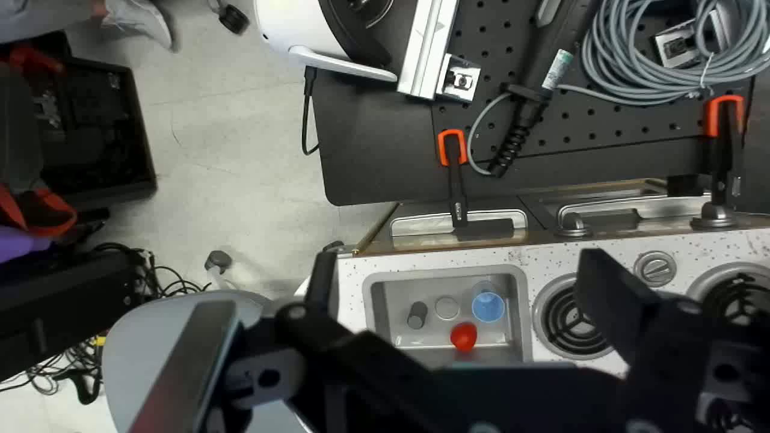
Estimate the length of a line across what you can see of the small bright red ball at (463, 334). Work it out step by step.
True span ≈ 5.0 cm
Edge pixels: (463, 322), (463, 352)
Span in the image = 352 - 322 = 30 px
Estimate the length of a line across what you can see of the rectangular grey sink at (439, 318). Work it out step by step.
True span ≈ 25.6 cm
Edge pixels: (366, 323), (529, 313)
Span in the image = √((529 - 366)² + (323 - 313)²) = 163 px
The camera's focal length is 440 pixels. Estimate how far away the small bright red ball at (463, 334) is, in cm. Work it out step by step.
Depth = focal length × true span / span in the image = 440 × 5.0 / 30 = 73.3 cm
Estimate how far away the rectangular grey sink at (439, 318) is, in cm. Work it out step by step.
Depth = focal length × true span / span in the image = 440 × 25.6 / 163 = 69.1 cm
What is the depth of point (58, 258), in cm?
129.4
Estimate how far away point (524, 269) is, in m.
0.648
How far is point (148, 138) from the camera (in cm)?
137.5
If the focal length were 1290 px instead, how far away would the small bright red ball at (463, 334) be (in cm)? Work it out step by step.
Depth = focal length × true span / span in the image = 1290 × 5.0 / 30 = 215.0 cm
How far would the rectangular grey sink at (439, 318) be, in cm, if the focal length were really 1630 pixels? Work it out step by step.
Depth = focal length × true span / span in the image = 1630 × 25.6 / 163 = 256.0 cm
